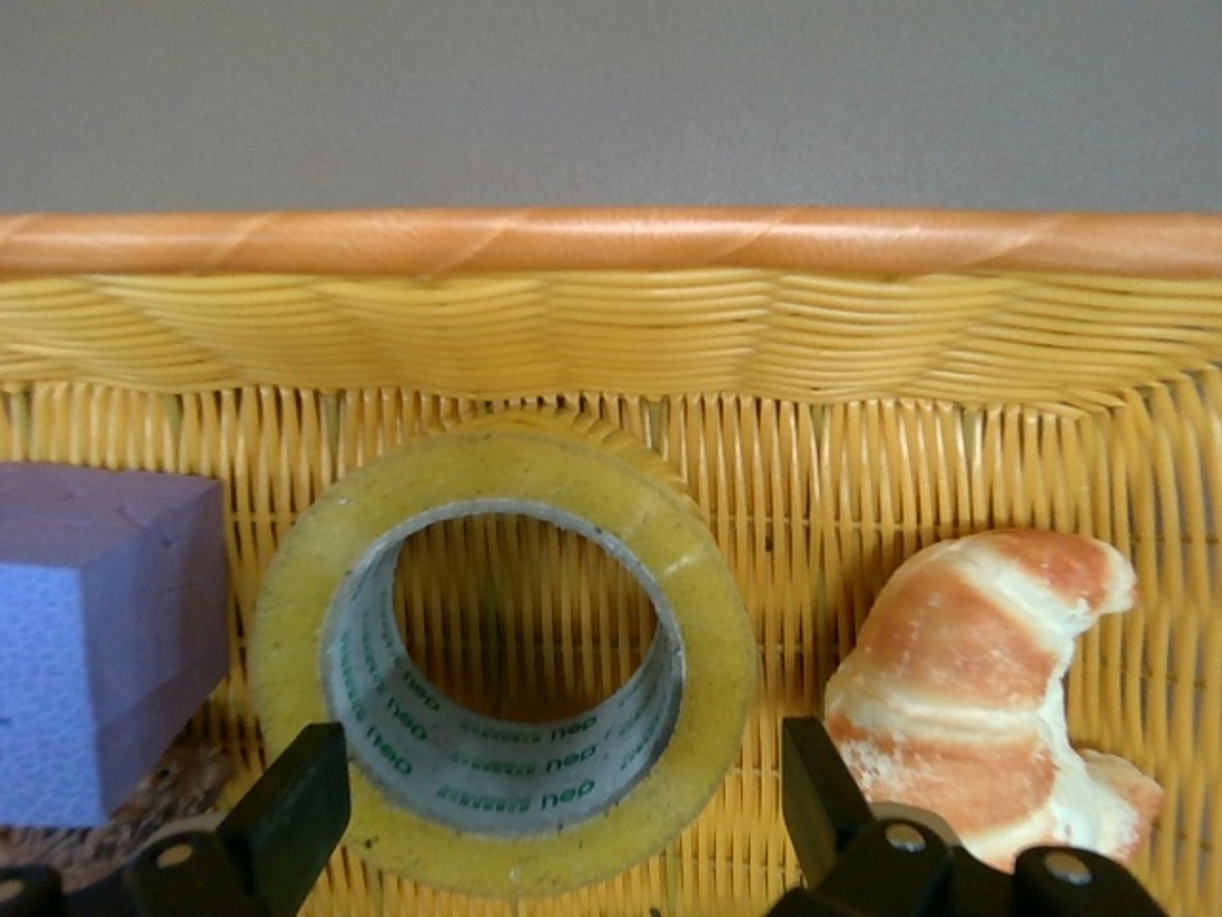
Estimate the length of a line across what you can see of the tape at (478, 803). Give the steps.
Actual size ~ 10.5 cm
Edges: (388, 456), (615, 872)
Size in the image = sqrt((615 - 388)**2 + (872 - 456)**2) = 474 px
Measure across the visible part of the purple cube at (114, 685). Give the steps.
Actual size ~ 8.1 cm
Edges: (114, 472), (114, 809)
Size in the image = 809 - 472 = 337 px
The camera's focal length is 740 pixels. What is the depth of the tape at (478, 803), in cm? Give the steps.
Distance from the camera = focal length * actual size / size in the image = 740 * 10.5 / 474 = 16.4 cm
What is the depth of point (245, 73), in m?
0.189
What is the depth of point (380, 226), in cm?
13.3
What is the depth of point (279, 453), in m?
0.201
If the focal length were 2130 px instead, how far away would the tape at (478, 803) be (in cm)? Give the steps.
Distance from the camera = focal length * actual size / size in the image = 2130 * 10.5 / 474 = 47.2 cm
